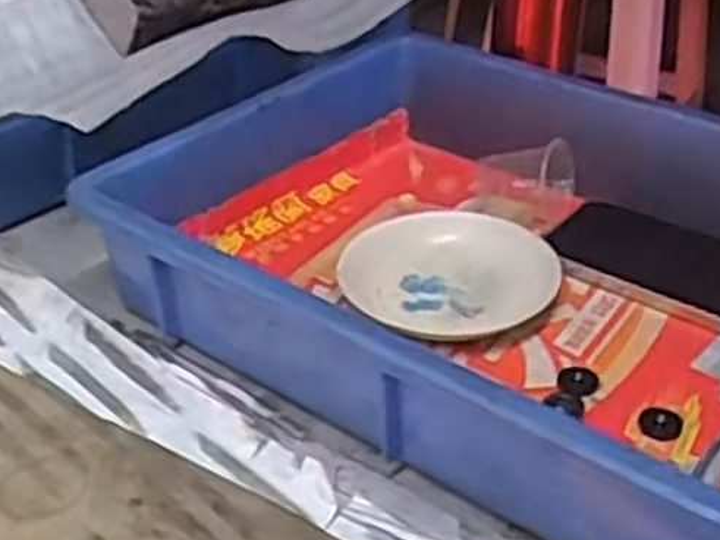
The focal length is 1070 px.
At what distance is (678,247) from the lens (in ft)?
2.059

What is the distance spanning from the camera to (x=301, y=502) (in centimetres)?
46.6

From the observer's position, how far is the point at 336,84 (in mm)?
681

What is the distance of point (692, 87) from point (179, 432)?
1692 mm

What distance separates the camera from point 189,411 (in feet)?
1.684

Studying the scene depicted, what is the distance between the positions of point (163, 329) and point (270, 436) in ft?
0.320

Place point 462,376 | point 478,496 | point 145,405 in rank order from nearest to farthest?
1. point 462,376
2. point 478,496
3. point 145,405

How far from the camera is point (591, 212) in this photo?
642 millimetres

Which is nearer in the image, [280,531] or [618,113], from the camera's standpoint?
[280,531]

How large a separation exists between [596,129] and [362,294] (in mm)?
181

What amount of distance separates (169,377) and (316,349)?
0.327ft

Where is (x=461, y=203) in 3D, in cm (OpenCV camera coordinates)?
(6.2, -4.1, 65.5)

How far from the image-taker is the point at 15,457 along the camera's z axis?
48.9cm

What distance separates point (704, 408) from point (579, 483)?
122 millimetres

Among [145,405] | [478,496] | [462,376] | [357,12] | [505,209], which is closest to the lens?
[462,376]

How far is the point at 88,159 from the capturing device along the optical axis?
64.5 cm

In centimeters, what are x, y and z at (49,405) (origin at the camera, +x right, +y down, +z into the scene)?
(-15.1, 6.6, 51.7)

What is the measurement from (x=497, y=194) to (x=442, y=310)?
0.389ft

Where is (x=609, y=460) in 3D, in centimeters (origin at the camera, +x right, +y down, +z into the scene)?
(8.8, 6.7, 37.4)

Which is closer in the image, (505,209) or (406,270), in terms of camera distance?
(406,270)

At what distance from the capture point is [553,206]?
25.12 inches

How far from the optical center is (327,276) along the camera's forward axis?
0.603m

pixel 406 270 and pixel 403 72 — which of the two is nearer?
pixel 406 270
